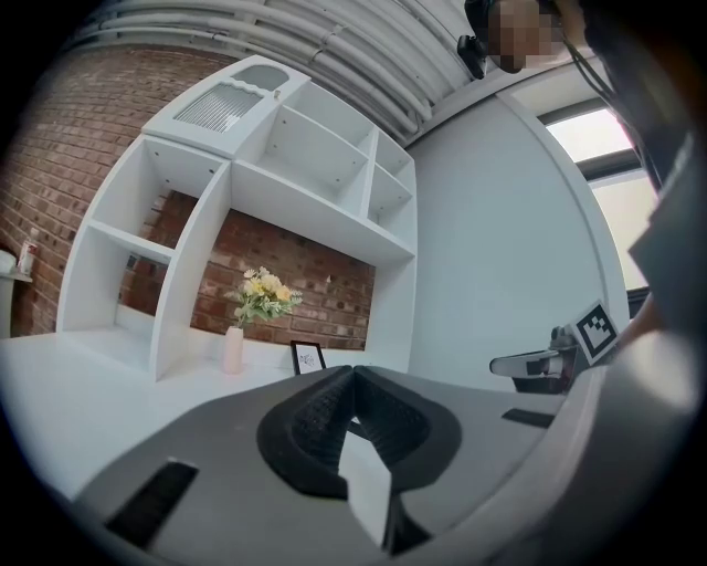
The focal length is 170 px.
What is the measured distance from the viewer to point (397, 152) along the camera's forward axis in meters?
0.766

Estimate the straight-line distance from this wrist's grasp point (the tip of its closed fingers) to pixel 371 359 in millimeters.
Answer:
652

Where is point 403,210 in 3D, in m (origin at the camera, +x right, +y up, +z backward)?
(0.250, 0.345, -0.754)

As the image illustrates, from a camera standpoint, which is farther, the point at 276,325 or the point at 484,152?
the point at 484,152

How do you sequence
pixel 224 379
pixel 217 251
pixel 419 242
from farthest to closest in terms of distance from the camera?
pixel 419 242 > pixel 217 251 > pixel 224 379

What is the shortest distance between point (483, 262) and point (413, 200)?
1.490ft

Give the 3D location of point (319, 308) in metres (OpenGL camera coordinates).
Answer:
(-0.144, -0.122, -0.723)

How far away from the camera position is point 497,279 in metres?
0.615

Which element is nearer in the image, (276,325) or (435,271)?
(276,325)

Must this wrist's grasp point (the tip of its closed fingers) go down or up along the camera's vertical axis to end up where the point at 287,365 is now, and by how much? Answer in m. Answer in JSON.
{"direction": "down", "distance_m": 0.242}

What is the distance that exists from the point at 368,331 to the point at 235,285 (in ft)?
1.928

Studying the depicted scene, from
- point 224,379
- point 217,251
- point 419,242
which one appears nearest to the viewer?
point 224,379

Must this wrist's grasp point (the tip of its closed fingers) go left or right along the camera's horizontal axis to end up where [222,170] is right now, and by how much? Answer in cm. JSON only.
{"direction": "left", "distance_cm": 30.0}

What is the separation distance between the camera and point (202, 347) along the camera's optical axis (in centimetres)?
38.0

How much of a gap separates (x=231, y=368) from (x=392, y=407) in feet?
1.524

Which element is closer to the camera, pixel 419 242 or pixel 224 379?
pixel 224 379

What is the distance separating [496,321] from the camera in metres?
0.577

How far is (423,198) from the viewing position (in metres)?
1.104

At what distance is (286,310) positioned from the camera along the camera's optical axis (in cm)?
44.6

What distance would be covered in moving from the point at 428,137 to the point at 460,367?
1867mm

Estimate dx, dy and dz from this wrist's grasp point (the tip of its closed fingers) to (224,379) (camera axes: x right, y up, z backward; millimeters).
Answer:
(-312, -181, -195)

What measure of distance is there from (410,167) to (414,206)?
302 mm

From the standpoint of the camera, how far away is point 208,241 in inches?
14.44

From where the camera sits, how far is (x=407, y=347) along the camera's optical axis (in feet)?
1.865

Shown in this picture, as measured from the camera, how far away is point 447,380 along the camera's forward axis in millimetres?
663

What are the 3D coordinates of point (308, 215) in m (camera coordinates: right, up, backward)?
(-0.136, 0.208, -0.490)

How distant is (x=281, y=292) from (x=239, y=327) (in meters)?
0.156
